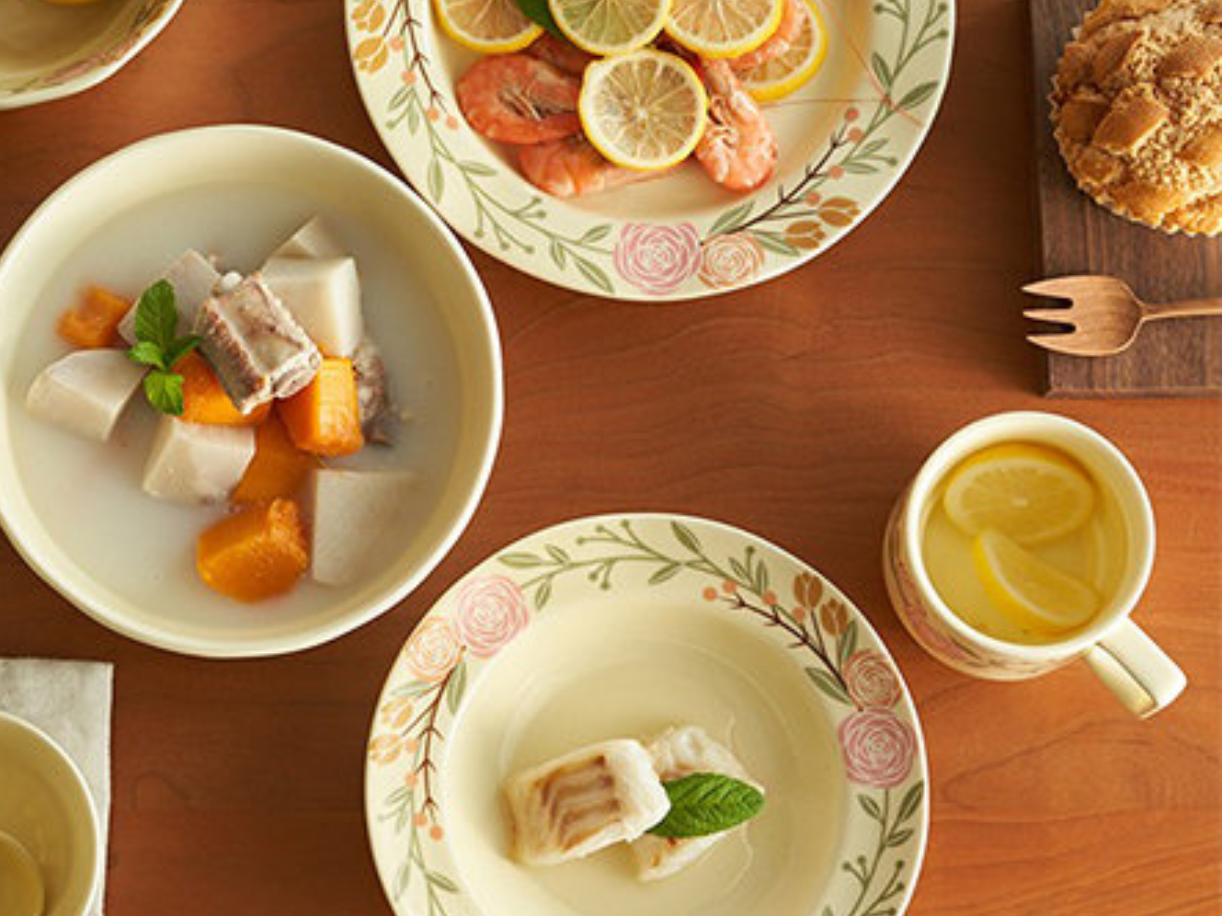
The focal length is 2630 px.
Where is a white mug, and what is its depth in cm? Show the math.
Location: (1090, 641)
Edges: (919, 470), (1179, 696)
Size in the image = sqrt((1179 - 919)^2 + (696 - 470)^2) = 344 px
Actual size ≈ 13.8 cm
Depth = focal length * actual size / size in the image = 2630 * 13.8 / 344 = 105.5 cm
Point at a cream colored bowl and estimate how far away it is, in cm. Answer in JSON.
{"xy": [241, 227], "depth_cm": 107.8}
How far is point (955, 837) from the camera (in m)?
1.086
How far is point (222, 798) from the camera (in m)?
1.073
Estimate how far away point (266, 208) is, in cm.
107.8
